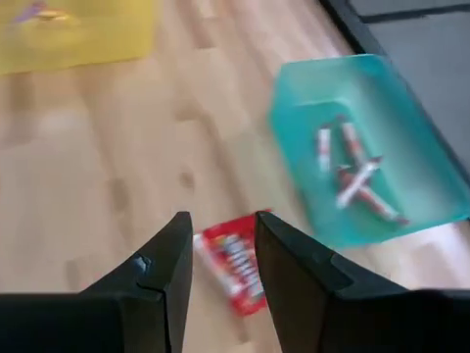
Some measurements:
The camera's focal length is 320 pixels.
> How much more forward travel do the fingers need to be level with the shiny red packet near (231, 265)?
Around 0.138 m forward.
